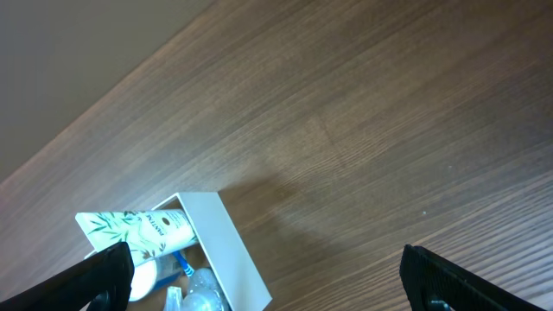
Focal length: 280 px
remaining fingertip advance to the white tube at pixel (156, 231) (centimetres)	17.4
the white tube at pixel (156, 231) left-right offset relative to the gripper (centimetres; positive means left)	13.1
